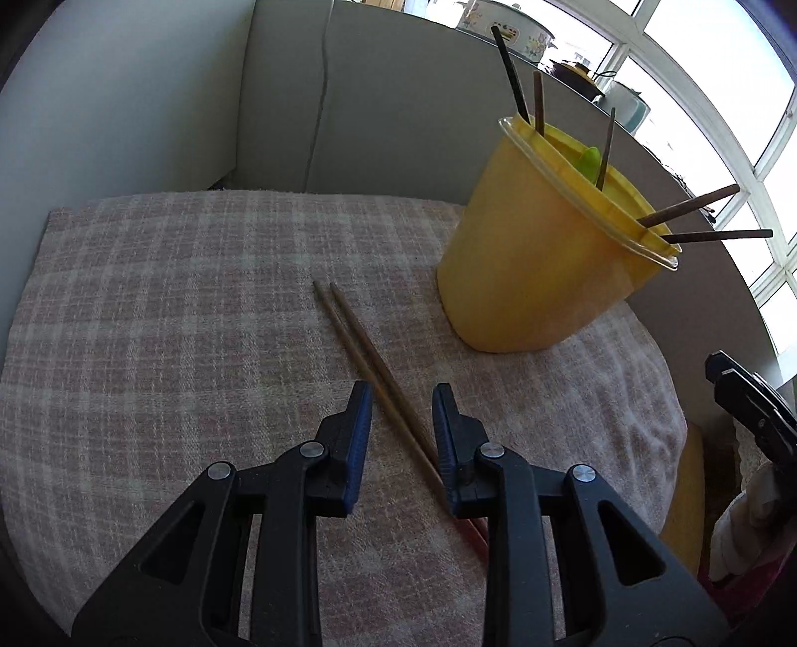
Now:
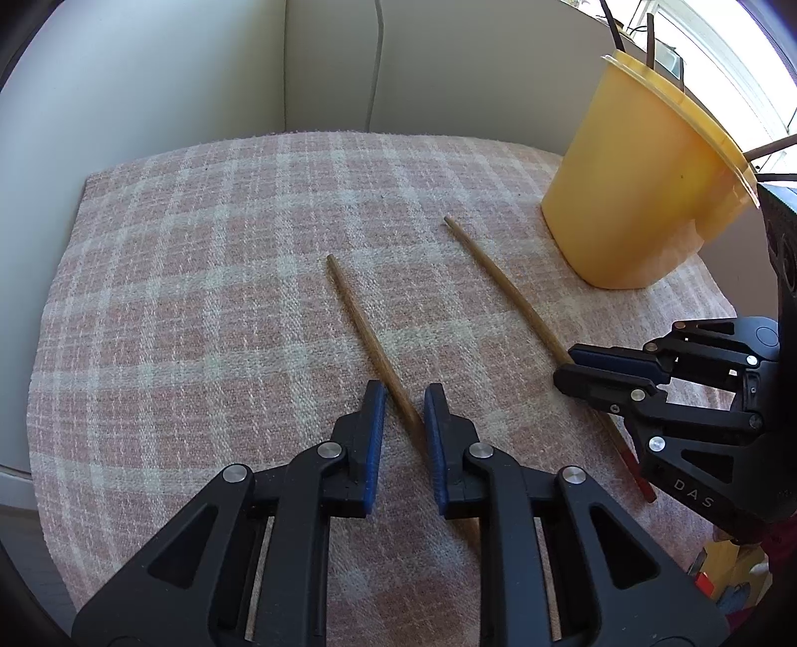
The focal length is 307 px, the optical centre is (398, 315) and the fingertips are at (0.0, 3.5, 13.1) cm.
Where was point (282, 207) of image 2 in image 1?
[245, 265]
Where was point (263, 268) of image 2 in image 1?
[229, 322]
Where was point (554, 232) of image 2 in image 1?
[443, 297]
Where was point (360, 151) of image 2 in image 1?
[318, 214]
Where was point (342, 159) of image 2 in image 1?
[301, 221]
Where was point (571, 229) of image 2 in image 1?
[460, 295]
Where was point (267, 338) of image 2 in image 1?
[232, 381]
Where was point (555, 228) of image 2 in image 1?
[444, 293]
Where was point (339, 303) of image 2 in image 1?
[289, 355]
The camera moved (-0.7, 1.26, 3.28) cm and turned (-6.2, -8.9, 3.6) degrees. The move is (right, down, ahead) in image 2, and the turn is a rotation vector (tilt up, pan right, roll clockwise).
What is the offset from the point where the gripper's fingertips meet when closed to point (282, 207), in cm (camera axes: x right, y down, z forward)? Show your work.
Same point in image 1: (245, 265)
Lens distortion: too large to triangulate
Depth ≈ 14.6 cm
Right of the camera ≈ -6.1 cm
Down from the camera ≈ -5.7 cm
Offset = (right, down, depth) - fingertips = (-6.1, -5.7, 14.6) - (0.0, 3.5, 13.1) = (-6.1, -9.2, 1.5) cm
Is that point where the fingertips would close? no
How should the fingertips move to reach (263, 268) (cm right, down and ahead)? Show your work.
Same point in image 1: (229, 322)
Lens distortion: too large to triangulate
Depth ≈ 12.6 cm
Right of the camera ≈ -6.0 cm
Down from the camera ≈ -2.1 cm
Offset = (right, down, depth) - fingertips = (-6.0, -2.1, 12.6) - (0.0, 3.5, 13.1) = (-6.0, -5.6, -0.5) cm
Is that point where the fingertips would close? no
